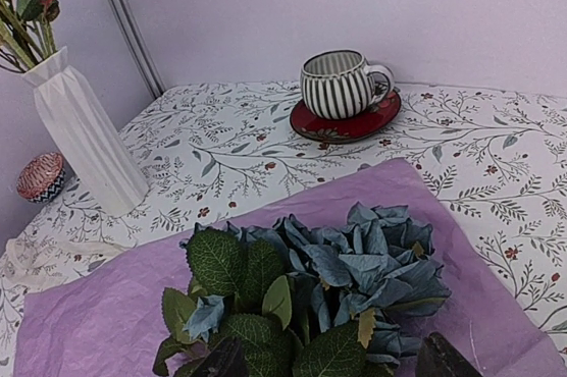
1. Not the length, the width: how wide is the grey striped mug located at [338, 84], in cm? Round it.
12 cm.
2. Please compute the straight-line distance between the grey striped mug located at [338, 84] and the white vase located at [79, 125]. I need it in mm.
331 mm.
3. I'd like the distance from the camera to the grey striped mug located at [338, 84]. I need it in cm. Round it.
43 cm.
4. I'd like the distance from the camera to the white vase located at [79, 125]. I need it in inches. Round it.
14 in.
